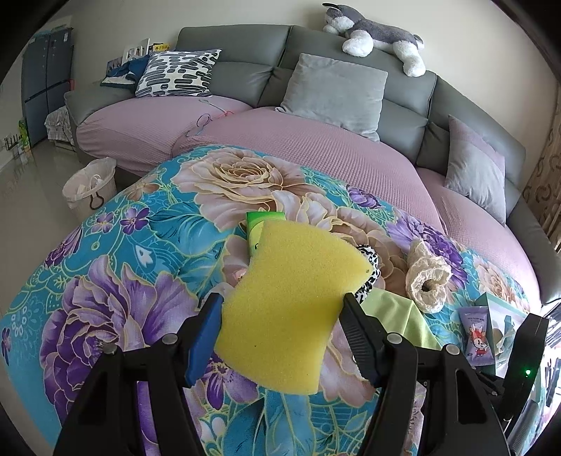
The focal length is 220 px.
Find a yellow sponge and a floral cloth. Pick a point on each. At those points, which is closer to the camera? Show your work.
Yellow sponge: pixel (279, 315), depth: about 10.7 cm
Floral cloth: pixel (137, 268), depth: about 19.4 cm
Compare the depths: 10.7 < 19.4
Closer to the camera: yellow sponge
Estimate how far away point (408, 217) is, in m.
0.379
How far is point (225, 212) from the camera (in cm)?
26.8
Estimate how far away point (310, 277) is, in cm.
11.5
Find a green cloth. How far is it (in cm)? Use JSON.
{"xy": [398, 314], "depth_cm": 20.9}
